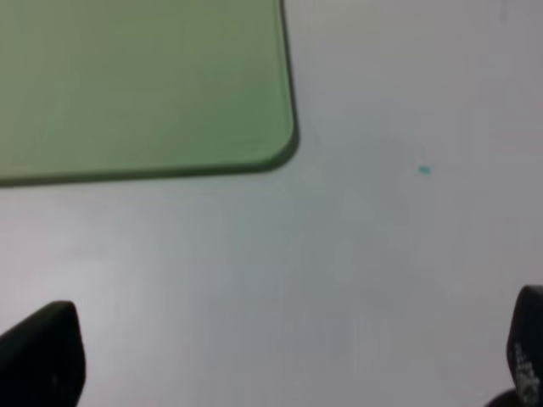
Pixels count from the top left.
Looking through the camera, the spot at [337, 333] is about 35 cm away.
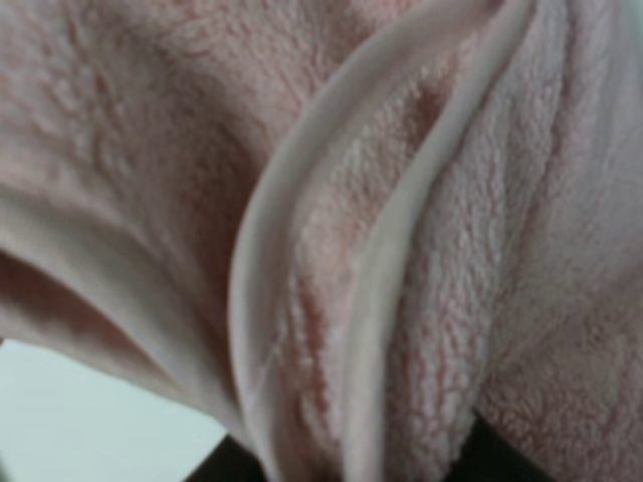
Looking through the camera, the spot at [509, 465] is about 8 cm away.
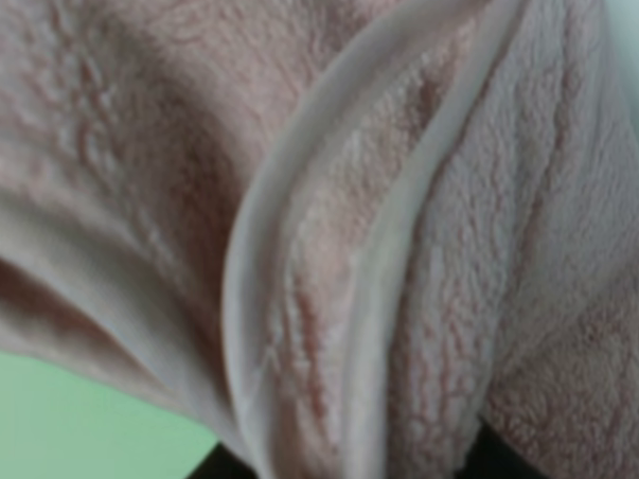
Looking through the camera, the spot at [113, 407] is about 26 cm away.
